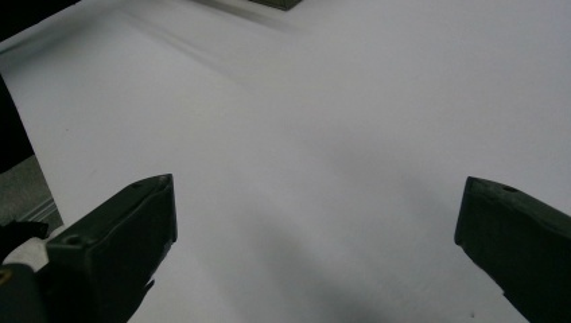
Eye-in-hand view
What distance is there between the spot at (217, 77) and the spot at (108, 18) (inches)?

10.4 in

What's the distance to the spot at (160, 291) from the camera position (inches)?

6.1 in

Is the spot at (458, 127) further away from the camera than the spot at (217, 77)? True or false?

false

distance camera the spot at (108, 18)
Answer in inches.

15.7 in

Give me the depth of the spot at (486, 302). Answer in inches.

4.6 in

